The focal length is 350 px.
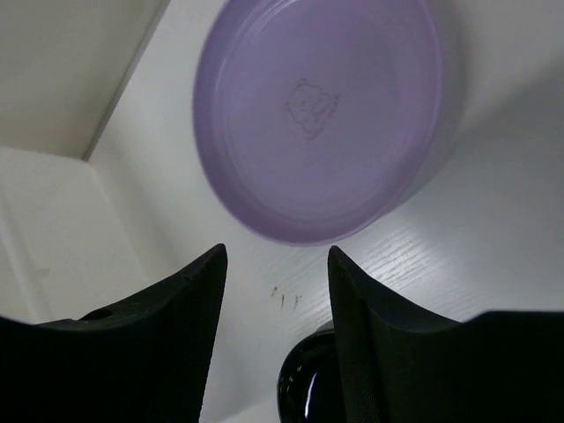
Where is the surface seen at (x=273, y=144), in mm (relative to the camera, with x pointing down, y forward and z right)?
(-52, 280, -13)

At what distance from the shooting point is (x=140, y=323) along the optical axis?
69 millimetres

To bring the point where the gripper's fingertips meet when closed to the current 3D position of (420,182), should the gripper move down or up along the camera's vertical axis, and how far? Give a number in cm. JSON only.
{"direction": "up", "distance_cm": 3.6}

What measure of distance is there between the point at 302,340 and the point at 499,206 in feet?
0.538

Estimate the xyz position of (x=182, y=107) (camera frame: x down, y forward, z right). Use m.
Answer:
(-0.099, 0.338, -0.105)

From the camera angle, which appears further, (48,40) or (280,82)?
(48,40)

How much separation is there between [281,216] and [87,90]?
299 mm

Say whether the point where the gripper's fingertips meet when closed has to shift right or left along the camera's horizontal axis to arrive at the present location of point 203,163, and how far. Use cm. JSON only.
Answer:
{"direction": "left", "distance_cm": 6.9}

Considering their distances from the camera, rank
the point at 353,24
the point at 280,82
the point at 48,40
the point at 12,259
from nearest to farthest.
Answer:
1. the point at 353,24
2. the point at 280,82
3. the point at 12,259
4. the point at 48,40

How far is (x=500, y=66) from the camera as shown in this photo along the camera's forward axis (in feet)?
0.616

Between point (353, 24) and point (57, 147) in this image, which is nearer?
point (353, 24)

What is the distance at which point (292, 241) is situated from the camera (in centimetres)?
25.8

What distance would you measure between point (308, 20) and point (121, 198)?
30.1 cm

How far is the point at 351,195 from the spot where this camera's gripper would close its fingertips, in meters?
0.112

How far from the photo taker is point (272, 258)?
29.2cm

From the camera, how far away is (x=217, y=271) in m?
0.131

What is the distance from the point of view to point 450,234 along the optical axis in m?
0.211

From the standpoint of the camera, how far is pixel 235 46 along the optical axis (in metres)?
0.292

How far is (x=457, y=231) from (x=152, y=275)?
0.325 meters

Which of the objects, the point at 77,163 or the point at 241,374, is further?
the point at 77,163

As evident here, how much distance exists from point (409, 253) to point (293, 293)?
0.336 ft

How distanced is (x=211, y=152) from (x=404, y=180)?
0.547ft

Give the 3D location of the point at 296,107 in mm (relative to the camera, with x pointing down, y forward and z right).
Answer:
(-78, 264, 5)

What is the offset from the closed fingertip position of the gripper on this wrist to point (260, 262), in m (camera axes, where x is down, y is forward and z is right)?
(0.027, 0.152, -0.020)

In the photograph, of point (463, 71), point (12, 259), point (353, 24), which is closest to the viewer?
point (463, 71)

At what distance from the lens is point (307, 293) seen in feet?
0.903

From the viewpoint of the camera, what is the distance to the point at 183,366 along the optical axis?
0.301 feet
